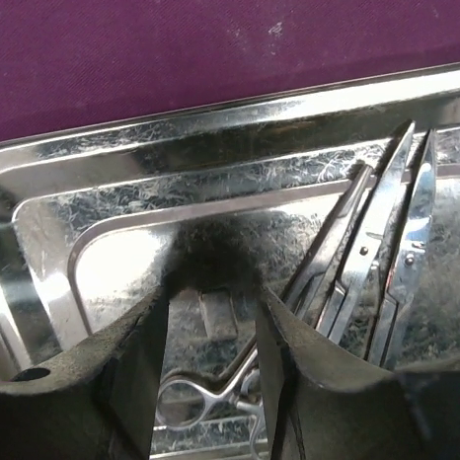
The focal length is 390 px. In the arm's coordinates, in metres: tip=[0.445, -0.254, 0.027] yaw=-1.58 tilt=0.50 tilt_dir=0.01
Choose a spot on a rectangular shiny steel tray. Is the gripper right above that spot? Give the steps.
Rectangular shiny steel tray: at (54, 228)
Where the gripper would land: (212, 282)
Error right in the picture ≈ -0.059 m
Error up in the picture ≈ 0.022 m
Picture right, in the arm's axes = (cos(yaw), sin(yaw)) = (cos(-1.58), sin(-1.58)) = (-0.009, -1.000)
Picture up, in the arm's axes = (-sin(yaw), cos(yaw)) = (1.000, -0.009)
Move = error right × picture right + error up × picture up = -0.059 × (-0.009, -1.000) + 0.022 × (1.000, -0.009) = (0.023, 0.059) m
Goal = tip + move = (0.445, -0.254) + (0.023, 0.059) = (0.468, -0.195) m
Distance to move = √(0.023² + 0.059²) = 0.063 m
Lined up (within 0.02 m)? 0.063 ≥ 0.02, so no
